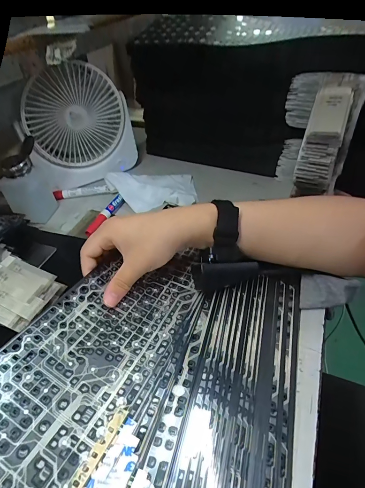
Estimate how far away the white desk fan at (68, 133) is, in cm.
52.1
